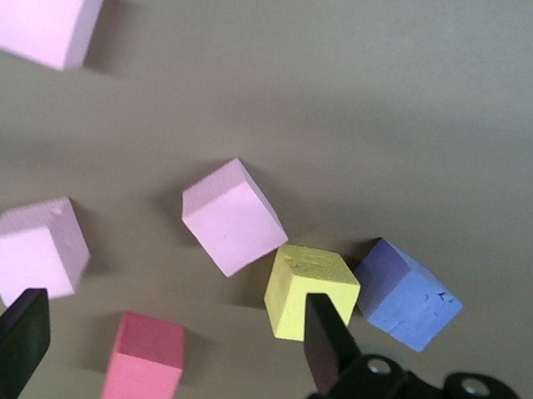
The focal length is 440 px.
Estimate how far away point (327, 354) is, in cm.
12.2
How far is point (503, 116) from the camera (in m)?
0.389
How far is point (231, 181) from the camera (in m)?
0.346
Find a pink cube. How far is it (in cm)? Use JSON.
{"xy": [34, 250], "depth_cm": 34.2}
